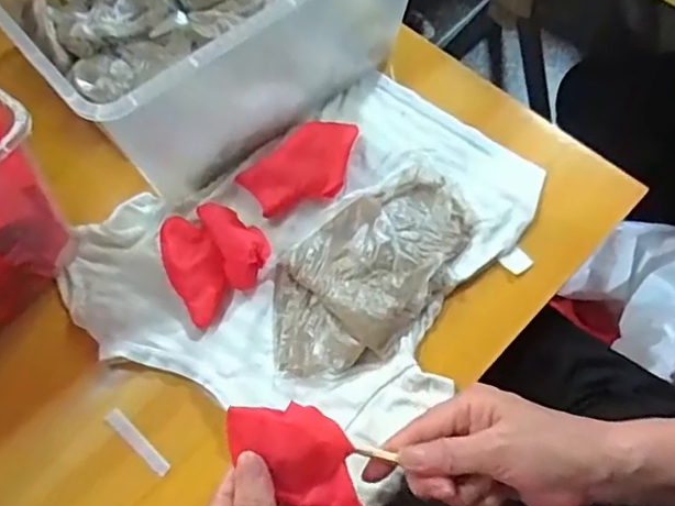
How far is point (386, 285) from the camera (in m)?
0.46
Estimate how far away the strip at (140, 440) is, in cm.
43.5
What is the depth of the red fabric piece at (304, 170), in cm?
50.1
